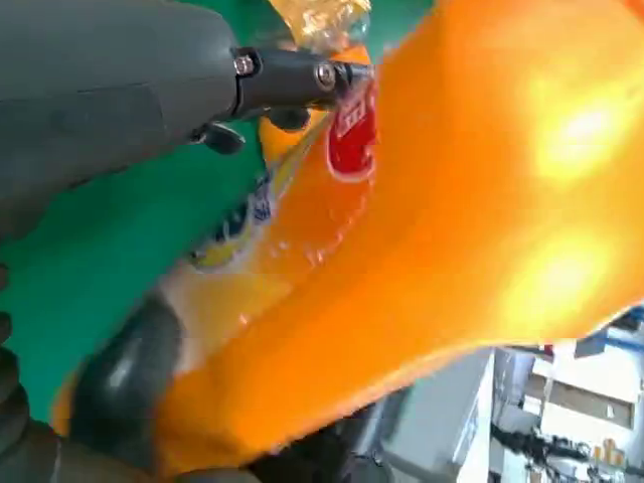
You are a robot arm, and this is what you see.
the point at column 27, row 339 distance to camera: 23.5 centimetres.
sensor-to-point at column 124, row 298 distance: 28.2 centimetres.
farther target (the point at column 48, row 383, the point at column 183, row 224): The point at column 183, row 224.
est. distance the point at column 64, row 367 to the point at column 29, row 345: 2.8 centimetres.
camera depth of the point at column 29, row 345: 23.7 centimetres.
